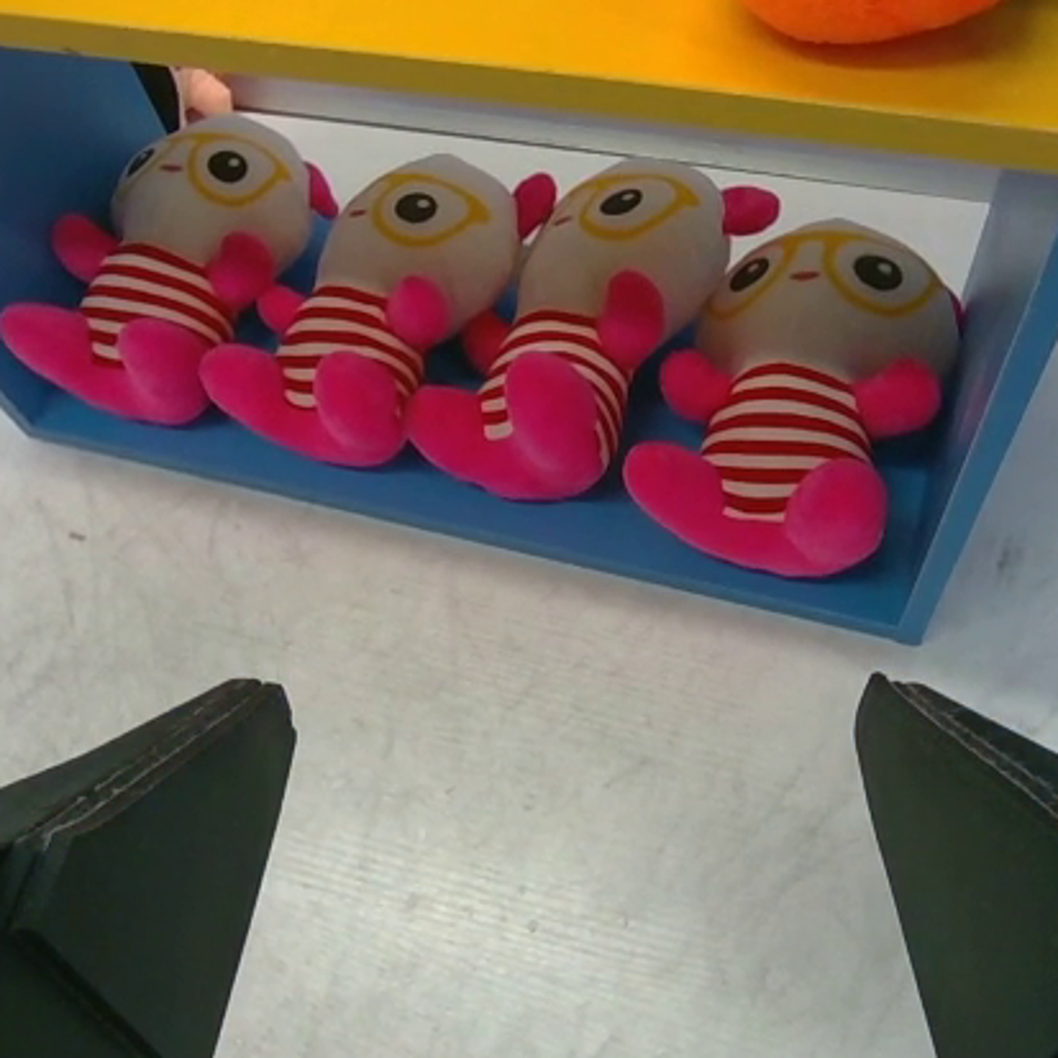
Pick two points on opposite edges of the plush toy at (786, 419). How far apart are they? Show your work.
True size ~ 17.2 cm
Endpoints: (725, 560), (870, 230)
Size in pixels = sqrt((870 - 725)**2 + (560 - 230)**2) = 360 px
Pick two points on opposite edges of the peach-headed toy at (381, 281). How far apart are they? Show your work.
True size ~ 17.1 cm
Endpoints: (277, 441), (460, 162)
Size in pixels = sqrt((460 - 277)**2 + (441 - 162)**2) = 334 px
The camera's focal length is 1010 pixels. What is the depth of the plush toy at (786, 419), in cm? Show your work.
Depth = focal length * true size / size in pixels = 1010 * 17.2 / 360 = 48.3 cm
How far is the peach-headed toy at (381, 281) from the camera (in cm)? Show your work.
Depth = focal length * true size / size in pixels = 1010 * 17.1 / 334 = 51.7 cm
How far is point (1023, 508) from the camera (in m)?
0.498
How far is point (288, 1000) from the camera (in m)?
0.415
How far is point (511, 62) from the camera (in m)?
0.269
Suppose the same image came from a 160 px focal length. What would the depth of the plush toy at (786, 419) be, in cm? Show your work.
Depth = focal length * true size / size in pixels = 160 * 17.2 / 360 = 7.6 cm
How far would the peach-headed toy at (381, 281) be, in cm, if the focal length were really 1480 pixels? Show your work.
Depth = focal length * true size / size in pixels = 1480 * 17.1 / 334 = 75.8 cm
